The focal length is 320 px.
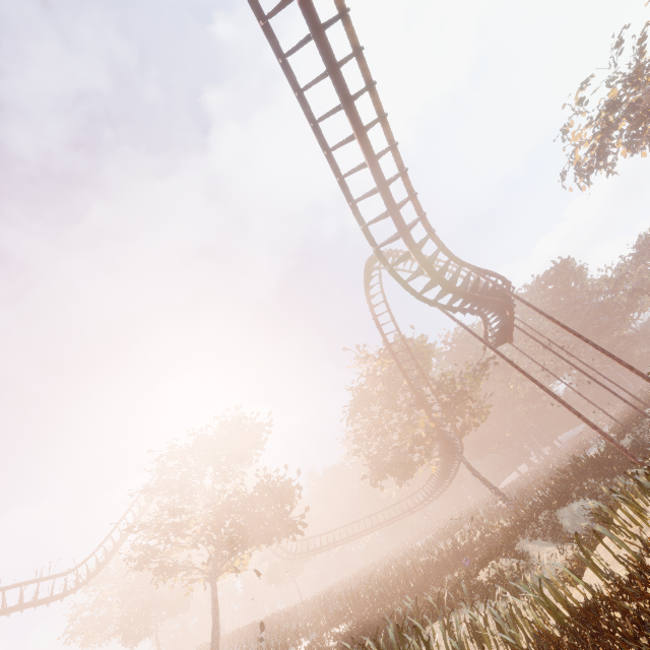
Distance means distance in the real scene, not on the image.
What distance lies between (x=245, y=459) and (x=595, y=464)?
22046 mm

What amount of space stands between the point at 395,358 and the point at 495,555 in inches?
595

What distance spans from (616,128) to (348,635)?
5322 centimetres

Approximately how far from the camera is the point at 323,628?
22.9m

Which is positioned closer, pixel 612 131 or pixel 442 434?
pixel 442 434

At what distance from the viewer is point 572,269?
6612cm

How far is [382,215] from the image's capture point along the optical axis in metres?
11.5

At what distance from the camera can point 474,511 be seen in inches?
1569

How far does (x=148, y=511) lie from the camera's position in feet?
186

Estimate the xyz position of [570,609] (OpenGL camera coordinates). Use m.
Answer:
(4.25, -4.93, -5.63)

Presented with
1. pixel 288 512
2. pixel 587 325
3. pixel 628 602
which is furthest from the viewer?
pixel 587 325

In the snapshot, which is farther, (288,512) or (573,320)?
(573,320)

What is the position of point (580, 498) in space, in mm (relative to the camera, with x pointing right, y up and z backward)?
(12520, -8488, -15930)

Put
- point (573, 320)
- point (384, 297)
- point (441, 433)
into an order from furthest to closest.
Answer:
point (573, 320), point (441, 433), point (384, 297)

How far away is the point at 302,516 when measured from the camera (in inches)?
920

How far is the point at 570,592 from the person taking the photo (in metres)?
9.50

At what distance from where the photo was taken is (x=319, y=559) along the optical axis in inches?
3017

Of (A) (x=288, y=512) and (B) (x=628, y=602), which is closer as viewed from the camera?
(B) (x=628, y=602)

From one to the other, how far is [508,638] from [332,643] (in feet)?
56.7

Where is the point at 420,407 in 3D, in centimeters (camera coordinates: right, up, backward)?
(882, -760, -2986)

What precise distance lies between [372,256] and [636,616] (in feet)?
93.7

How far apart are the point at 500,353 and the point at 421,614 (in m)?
10.1

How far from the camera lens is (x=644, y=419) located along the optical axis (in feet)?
70.5
